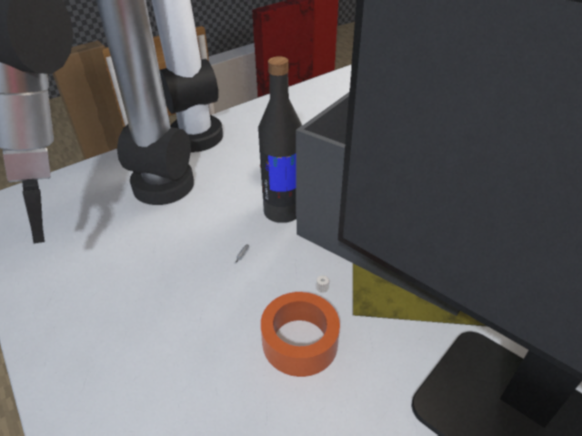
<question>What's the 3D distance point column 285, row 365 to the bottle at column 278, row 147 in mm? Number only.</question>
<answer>345</answer>
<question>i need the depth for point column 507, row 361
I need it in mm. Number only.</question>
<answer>647</answer>
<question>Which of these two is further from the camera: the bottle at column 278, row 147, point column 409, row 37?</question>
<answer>bottle at column 278, row 147</answer>
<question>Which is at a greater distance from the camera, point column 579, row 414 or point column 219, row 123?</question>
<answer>point column 219, row 123</answer>
